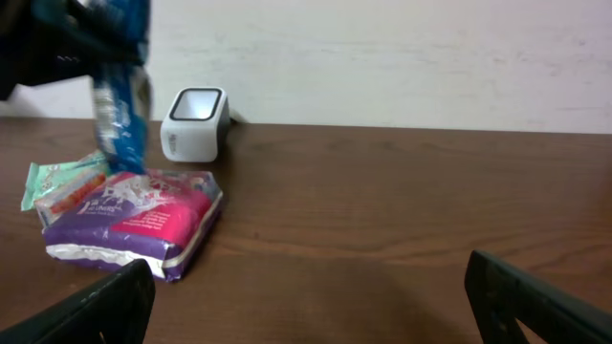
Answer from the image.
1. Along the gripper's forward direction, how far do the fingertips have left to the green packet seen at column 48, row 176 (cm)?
28 centimeters
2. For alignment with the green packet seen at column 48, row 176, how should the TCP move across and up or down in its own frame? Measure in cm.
Left: 33 centimeters, down: 10 centimeters
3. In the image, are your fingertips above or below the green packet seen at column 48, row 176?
Below
